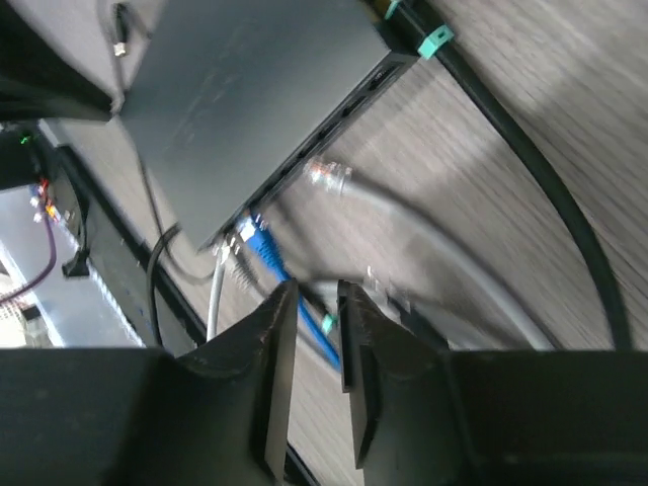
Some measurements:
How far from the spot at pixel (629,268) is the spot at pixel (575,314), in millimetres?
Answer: About 25 mm.
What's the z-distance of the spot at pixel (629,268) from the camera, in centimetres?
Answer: It's 13.2 cm away.
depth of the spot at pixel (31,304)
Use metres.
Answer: It's 0.757 m away.
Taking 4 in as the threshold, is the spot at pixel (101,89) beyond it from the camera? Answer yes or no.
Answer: yes
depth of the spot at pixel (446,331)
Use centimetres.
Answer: Somewhere near 18.7 cm.
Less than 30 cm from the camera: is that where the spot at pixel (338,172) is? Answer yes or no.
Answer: yes
